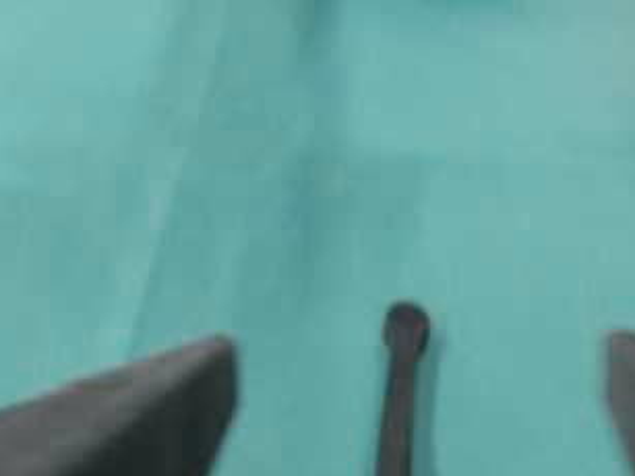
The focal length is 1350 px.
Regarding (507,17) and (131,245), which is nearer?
(131,245)

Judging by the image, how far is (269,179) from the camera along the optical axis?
568 mm

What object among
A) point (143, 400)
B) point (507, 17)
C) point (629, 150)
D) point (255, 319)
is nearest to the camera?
point (143, 400)

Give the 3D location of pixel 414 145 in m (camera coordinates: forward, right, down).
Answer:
(0.592, 0.043, -0.040)

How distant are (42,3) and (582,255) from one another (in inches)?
12.37

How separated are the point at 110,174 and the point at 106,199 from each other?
0.062 ft

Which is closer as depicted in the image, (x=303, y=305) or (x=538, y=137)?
(x=303, y=305)

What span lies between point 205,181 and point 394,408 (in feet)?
0.52

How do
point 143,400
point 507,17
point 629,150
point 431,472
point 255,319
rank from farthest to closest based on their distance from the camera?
1. point 507,17
2. point 629,150
3. point 255,319
4. point 431,472
5. point 143,400

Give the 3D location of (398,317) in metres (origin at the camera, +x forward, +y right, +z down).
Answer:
(0.482, 0.029, 0.029)

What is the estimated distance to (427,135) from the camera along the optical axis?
599 mm

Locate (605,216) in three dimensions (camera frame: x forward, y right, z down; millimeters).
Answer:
(550, 119, -9)

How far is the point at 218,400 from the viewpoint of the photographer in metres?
0.16

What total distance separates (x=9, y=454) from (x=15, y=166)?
47.8 centimetres

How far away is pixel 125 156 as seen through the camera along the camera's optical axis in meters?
0.58

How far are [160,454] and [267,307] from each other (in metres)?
0.37

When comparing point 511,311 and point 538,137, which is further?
point 538,137

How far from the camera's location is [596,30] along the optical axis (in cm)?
68.6

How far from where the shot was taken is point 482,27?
0.68 m

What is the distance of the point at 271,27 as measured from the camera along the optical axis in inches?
26.65

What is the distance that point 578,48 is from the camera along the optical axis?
669 millimetres

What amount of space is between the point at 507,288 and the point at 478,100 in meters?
0.14

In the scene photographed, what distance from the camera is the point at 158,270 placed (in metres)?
0.52
